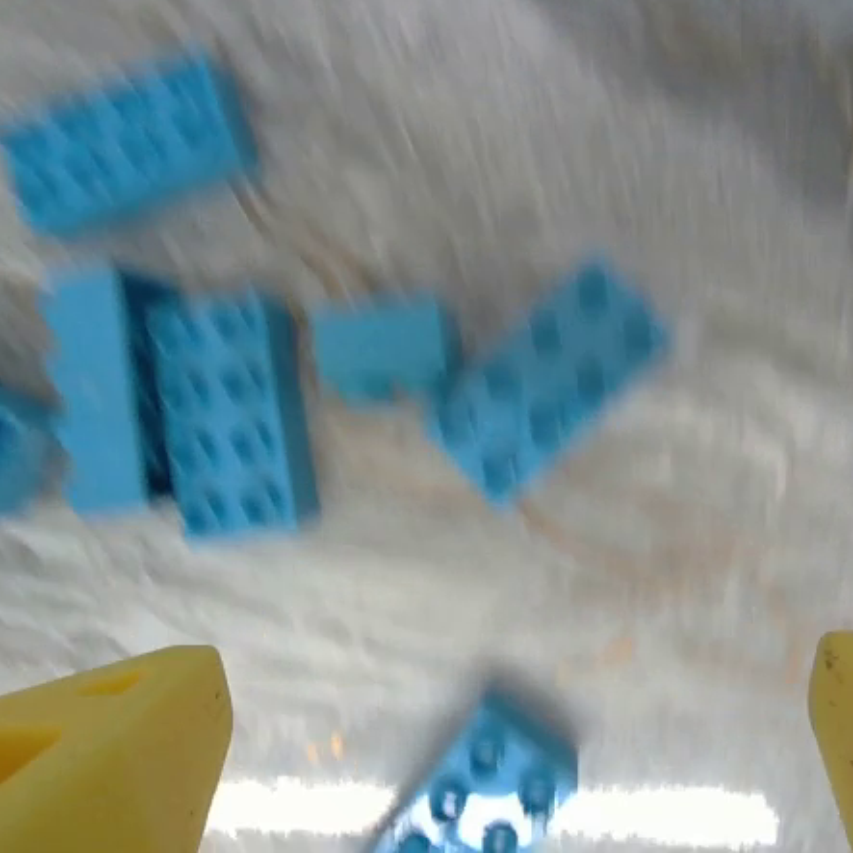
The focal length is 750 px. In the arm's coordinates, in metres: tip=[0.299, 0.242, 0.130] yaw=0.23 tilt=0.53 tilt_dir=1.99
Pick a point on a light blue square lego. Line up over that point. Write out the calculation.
Light blue square lego: at (515, 411)
Spot straight below the gripper: (564, 552)
Error right in the image ≈ -0.011 m
Error up in the image ≈ 0.037 m
Image right, in the arm's axes = (cos(yaw), sin(yaw)) = (cos(0.23), sin(0.23)) = (0.974, 0.228)
Image up, in the arm's axes = (-sin(yaw), cos(yaw)) = (-0.228, 0.974)
Move = error right × image right + error up × image up = -0.011 × (0.974, 0.228) + 0.037 × (-0.228, 0.974) = (-0.019, 0.034) m
Goal = tip + move = (0.299, 0.242) + (-0.019, 0.034) = (0.280, 0.276) m
Distance to move = √((-0.019)² + 0.034²) = 0.039 m
Already lined up (within 0.02 m)? 0.039 ≥ 0.02, so no
